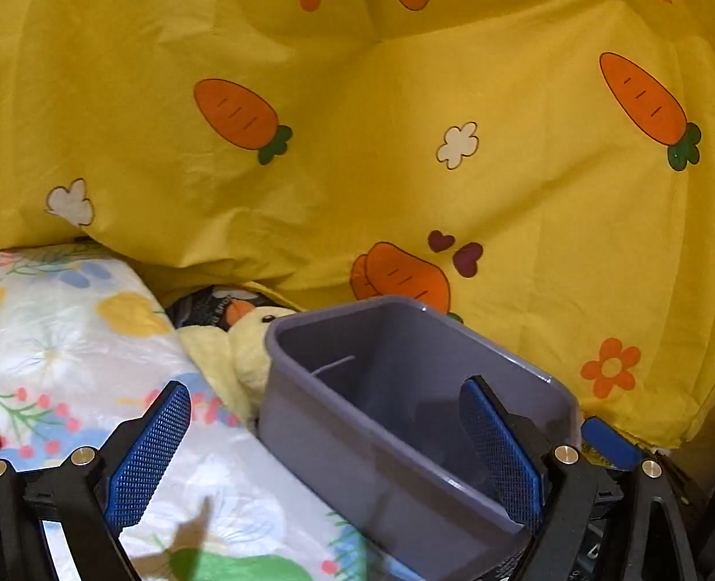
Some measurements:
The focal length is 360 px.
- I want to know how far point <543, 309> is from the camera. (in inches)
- 16.3 inches
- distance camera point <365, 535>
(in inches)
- 7.6 inches
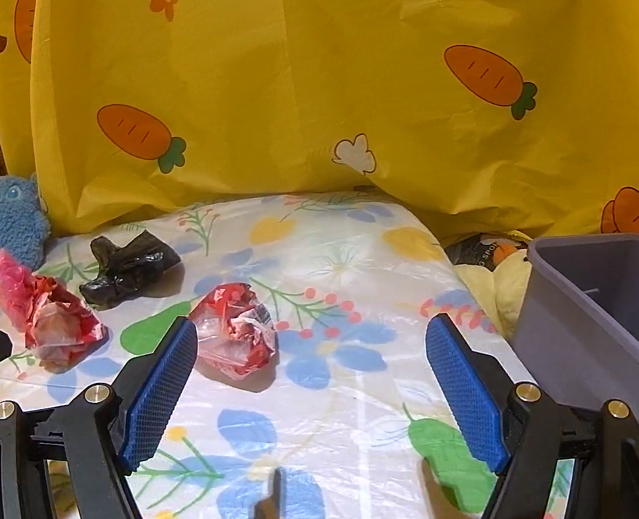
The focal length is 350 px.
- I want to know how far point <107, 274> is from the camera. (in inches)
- 13.5 inches
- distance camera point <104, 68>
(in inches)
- 16.5 inches
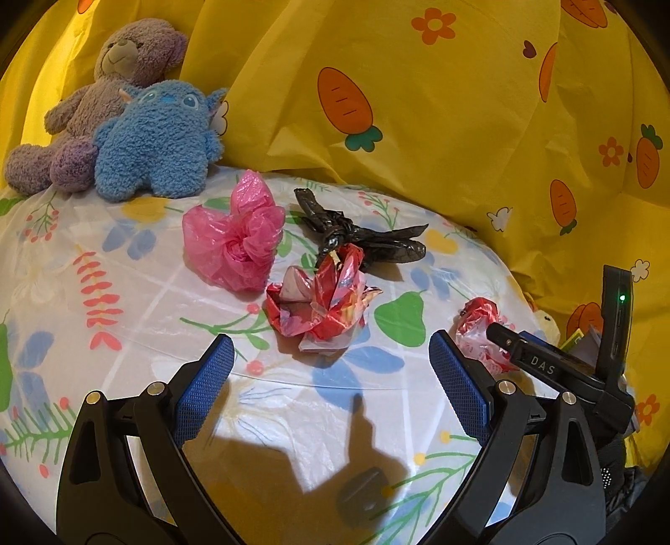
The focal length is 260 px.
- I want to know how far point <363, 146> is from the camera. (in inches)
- 16.6 inches
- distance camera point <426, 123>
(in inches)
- 14.0 inches
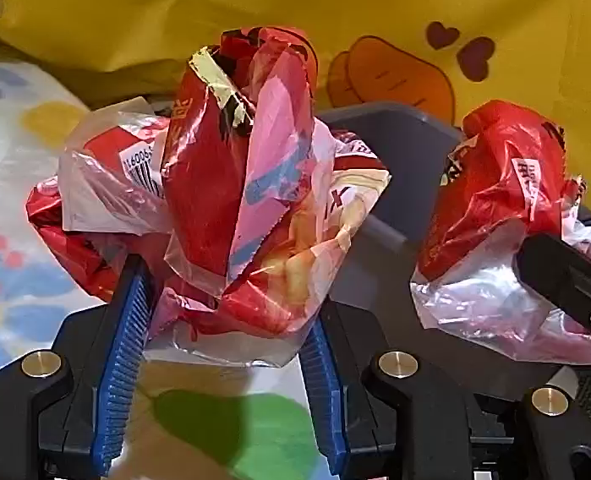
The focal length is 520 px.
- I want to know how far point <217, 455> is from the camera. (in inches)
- 9.1 inches
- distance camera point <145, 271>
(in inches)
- 3.9 inches
